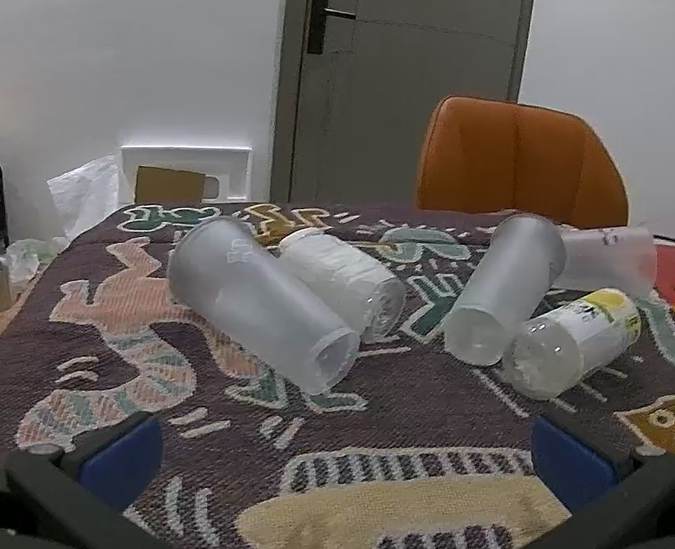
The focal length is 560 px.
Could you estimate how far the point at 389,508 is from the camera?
11.61 inches

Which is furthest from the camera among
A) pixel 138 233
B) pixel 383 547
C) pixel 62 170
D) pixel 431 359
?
pixel 62 170

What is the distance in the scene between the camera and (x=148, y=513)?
0.871 feet

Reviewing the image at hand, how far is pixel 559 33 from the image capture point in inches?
63.97

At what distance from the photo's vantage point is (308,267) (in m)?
0.443

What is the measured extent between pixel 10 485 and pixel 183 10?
6.008 ft

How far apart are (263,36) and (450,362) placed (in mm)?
1556

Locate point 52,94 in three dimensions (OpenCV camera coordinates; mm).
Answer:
(-958, -603, 1645)

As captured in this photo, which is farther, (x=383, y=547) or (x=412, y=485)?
(x=412, y=485)

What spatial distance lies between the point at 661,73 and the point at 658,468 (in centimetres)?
143.9

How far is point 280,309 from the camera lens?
0.389 m

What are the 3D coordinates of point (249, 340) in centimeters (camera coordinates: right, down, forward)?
(-6.4, 4.7, 40.2)

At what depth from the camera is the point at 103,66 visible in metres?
1.643

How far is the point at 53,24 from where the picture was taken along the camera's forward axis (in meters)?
1.544

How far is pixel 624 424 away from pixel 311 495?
24.5 centimetres

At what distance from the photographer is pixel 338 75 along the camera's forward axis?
1804 millimetres

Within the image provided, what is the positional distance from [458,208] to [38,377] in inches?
30.74

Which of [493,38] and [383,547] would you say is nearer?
[383,547]

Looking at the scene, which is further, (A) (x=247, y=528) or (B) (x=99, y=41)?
(B) (x=99, y=41)

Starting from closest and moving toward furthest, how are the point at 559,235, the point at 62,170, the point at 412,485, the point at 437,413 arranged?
the point at 412,485, the point at 437,413, the point at 559,235, the point at 62,170

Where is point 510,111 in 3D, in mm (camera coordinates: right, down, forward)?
(345, -327, 1055)

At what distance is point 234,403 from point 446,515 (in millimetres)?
156

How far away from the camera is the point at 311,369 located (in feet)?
1.226
